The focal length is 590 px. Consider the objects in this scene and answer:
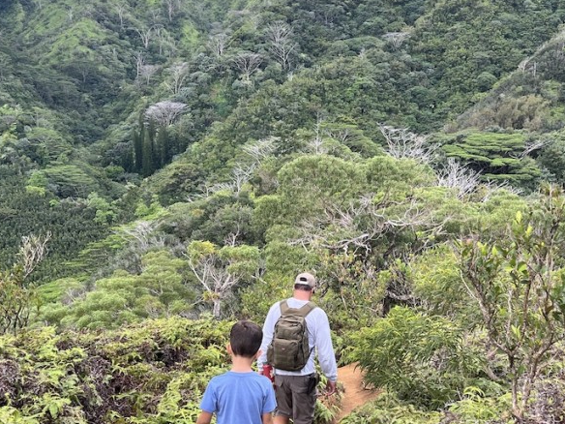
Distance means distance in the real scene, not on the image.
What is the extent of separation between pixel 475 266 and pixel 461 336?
68.4 inches

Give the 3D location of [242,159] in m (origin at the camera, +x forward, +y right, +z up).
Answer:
(39.38, -2.67, 3.46)

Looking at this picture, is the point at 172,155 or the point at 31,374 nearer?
the point at 31,374

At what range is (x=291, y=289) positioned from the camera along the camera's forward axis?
13.2m

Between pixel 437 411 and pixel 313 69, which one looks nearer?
pixel 437 411

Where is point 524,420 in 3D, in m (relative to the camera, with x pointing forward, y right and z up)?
(3.71, 1.56, -1.35)

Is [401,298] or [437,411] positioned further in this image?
[401,298]

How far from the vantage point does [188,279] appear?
2120cm

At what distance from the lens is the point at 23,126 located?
55.7 m

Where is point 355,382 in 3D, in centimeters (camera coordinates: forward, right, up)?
(822, 104, -243)

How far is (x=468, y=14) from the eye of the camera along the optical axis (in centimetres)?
5653

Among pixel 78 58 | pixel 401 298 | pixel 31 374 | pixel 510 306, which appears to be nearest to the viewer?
pixel 510 306

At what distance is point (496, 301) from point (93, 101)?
72075 mm

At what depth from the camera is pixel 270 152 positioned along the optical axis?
3594 centimetres

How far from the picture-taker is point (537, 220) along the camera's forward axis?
4365mm

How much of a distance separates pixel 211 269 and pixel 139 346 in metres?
11.7

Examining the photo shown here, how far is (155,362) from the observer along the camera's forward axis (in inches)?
260

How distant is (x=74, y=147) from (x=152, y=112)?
30.6 ft

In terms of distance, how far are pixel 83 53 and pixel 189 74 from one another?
2027 cm

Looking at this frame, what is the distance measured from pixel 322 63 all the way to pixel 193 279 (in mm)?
37388

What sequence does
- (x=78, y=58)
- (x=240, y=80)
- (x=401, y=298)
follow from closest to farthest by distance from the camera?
(x=401, y=298), (x=240, y=80), (x=78, y=58)

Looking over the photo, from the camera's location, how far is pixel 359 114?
151 feet

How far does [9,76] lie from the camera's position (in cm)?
6487
